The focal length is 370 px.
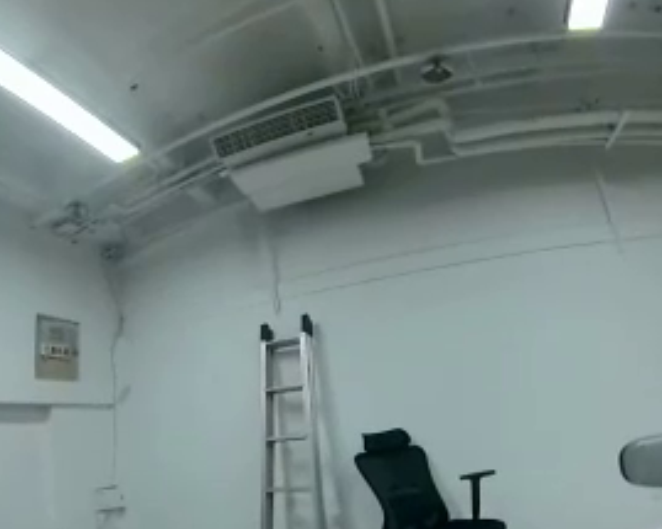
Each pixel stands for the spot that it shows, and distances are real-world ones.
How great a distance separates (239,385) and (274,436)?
497mm

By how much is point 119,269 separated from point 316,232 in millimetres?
1928

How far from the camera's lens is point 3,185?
2203mm

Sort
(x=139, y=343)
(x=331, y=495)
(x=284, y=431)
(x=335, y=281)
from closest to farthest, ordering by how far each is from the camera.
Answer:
(x=331, y=495) → (x=284, y=431) → (x=335, y=281) → (x=139, y=343)

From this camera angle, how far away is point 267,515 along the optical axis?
1.917 metres

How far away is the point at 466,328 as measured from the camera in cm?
229.1

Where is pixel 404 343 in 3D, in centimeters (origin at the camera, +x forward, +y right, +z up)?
(236.0, 48.3, -49.4)

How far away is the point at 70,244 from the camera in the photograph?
2.855m

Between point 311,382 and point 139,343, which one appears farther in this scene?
point 139,343

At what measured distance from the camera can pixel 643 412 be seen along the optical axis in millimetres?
1796

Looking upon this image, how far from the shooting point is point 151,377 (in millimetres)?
2775

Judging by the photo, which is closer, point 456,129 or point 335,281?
point 456,129

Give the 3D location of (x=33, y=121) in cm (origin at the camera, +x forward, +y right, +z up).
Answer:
(200.2, -178.4, 101.5)

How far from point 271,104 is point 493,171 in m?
1.558

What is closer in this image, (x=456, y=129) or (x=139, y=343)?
(x=456, y=129)

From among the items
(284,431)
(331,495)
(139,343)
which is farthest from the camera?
(139,343)

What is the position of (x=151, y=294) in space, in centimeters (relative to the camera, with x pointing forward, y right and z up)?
(306.8, -155.1, -19.4)

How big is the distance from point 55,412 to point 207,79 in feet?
8.424

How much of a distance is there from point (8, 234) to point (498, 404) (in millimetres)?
3596

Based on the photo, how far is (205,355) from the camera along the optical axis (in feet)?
8.901

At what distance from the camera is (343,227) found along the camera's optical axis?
9.154 ft

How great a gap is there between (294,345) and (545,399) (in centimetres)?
169.1

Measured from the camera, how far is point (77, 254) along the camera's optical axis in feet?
9.540
